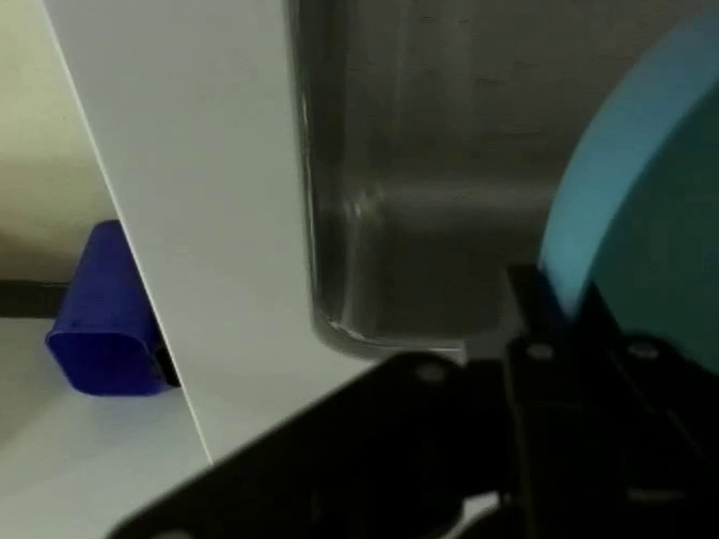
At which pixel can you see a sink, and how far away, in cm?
(448, 79), 50.4 centimeters
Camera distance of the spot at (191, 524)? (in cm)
I'd estimate 9.2 centimeters.
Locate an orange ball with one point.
No orange ball in view, so I can't say.
